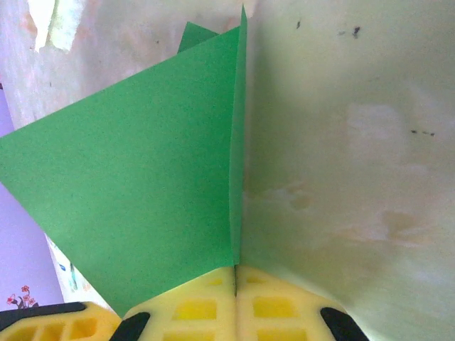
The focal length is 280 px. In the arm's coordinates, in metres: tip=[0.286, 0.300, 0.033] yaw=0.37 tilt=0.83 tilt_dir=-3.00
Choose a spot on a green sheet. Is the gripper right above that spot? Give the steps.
Green sheet: pixel (129, 175)
Where the gripper would land: (271, 256)
Error right in the image: about -0.035 m
Error up in the image: about 0.033 m
Image right, in the arm's axes = (cos(yaw), sin(yaw)) = (cos(0.37), sin(0.37)) = (0.932, 0.362)
Image up, in the arm's axes = (-sin(yaw), cos(yaw)) = (-0.362, 0.932)
Move = error right * image right + error up * image up = -0.035 * (0.932, 0.362) + 0.033 * (-0.362, 0.932) = (-0.045, 0.018) m
Target = tip + move = (0.286, 0.300) + (-0.045, 0.018) = (0.241, 0.318) m
Length of the move = sqrt((-0.045)^2 + 0.018^2) = 0.048 m
Lined up (within 0.02 m)? 0.048 >= 0.02, so no
